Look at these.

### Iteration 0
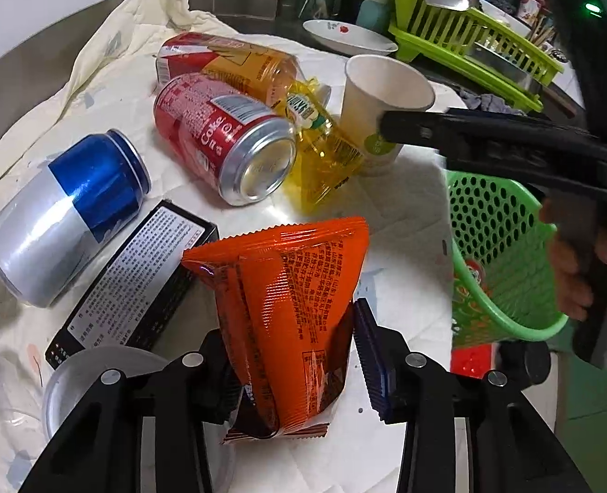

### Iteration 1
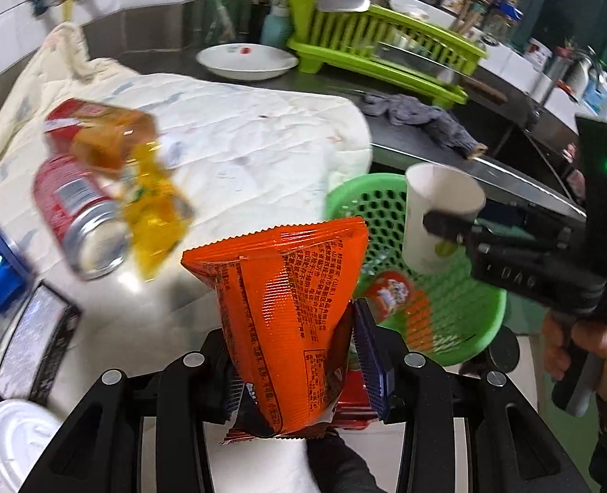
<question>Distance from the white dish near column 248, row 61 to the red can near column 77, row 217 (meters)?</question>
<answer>0.485</answer>
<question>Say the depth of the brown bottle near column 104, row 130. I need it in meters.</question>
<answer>0.194</answer>
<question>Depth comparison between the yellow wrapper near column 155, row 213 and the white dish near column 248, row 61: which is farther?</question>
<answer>white dish</answer>
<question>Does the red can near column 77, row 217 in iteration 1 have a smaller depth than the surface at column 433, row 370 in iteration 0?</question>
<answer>No</answer>
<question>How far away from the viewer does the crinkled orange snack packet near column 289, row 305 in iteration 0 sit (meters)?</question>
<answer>0.081</answer>
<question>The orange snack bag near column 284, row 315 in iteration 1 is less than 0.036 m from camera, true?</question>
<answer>No</answer>
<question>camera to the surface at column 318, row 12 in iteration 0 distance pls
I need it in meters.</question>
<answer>0.514</answer>
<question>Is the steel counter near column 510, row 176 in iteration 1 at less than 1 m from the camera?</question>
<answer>Yes</answer>
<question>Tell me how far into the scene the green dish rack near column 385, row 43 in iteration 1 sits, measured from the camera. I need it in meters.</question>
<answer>0.395</answer>
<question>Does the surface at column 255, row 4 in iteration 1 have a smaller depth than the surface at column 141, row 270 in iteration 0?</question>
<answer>No</answer>
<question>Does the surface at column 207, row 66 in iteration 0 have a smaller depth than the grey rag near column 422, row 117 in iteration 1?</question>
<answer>Yes</answer>
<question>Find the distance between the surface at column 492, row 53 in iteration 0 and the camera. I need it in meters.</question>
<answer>0.353</answer>
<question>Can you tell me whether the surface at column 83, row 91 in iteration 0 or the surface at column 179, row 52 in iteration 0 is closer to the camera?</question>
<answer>surface at column 179, row 52 in iteration 0</answer>
